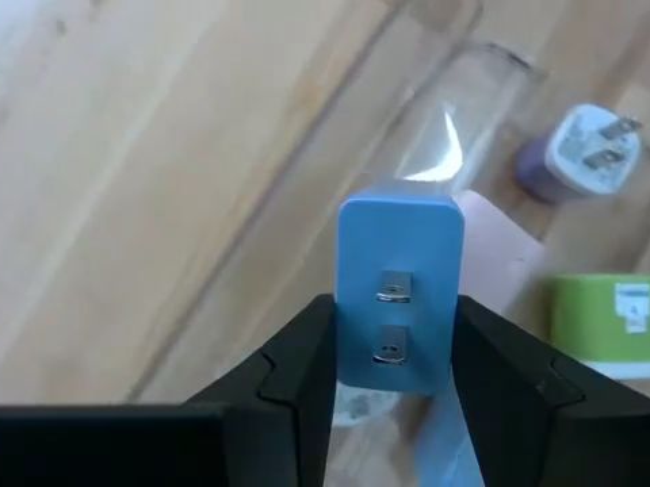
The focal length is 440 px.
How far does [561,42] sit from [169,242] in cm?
21.0

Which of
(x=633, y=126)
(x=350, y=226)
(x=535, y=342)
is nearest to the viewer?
(x=535, y=342)

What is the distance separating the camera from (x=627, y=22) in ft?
0.674

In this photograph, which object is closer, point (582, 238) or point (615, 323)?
point (615, 323)

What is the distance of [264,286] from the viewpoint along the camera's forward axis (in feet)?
0.668

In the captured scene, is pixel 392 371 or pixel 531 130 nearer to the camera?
pixel 392 371

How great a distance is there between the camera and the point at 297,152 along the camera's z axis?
0.208 m

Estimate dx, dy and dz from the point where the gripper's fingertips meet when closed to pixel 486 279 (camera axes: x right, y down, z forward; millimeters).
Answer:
(44, -7, 54)

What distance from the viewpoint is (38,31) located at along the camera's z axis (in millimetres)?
214

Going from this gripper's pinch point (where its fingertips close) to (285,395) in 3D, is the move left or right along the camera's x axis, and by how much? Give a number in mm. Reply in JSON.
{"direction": "left", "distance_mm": 23}

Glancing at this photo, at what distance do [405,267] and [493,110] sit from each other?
138 millimetres

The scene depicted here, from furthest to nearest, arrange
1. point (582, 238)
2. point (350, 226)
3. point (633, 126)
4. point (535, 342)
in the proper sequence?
point (582, 238) > point (633, 126) > point (350, 226) > point (535, 342)

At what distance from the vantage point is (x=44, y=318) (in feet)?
0.690

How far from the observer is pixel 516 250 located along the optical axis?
0.164 meters

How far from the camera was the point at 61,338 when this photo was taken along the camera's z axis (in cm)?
21.0

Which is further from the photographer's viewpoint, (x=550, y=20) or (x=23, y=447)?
(x=550, y=20)

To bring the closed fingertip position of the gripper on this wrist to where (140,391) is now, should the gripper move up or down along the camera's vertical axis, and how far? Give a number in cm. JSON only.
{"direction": "down", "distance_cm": 4.7}

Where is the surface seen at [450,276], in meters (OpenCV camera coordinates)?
(0.029, 0.008, 0.100)

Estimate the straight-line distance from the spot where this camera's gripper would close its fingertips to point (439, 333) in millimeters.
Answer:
12

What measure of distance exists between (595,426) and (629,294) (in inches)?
5.41

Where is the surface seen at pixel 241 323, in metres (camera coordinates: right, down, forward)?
(-0.038, 0.037, 0.203)

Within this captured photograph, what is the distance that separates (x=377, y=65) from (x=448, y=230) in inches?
5.35

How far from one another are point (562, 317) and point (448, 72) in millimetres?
122

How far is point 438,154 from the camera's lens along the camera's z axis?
7.99 inches

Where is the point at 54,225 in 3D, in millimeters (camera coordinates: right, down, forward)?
(-125, -8, 211)

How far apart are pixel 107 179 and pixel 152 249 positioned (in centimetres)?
3.9

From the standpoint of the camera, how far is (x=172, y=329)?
20.6cm
